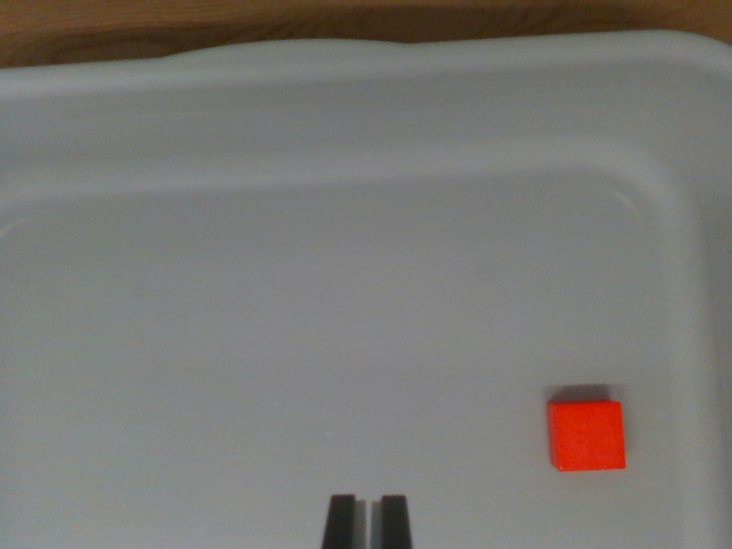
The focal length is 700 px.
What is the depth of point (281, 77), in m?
0.388
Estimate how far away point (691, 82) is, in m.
0.410
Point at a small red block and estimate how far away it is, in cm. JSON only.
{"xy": [586, 429], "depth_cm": 46.4}
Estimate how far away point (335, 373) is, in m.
0.489
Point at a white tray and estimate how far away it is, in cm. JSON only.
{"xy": [305, 271], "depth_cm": 49.3}
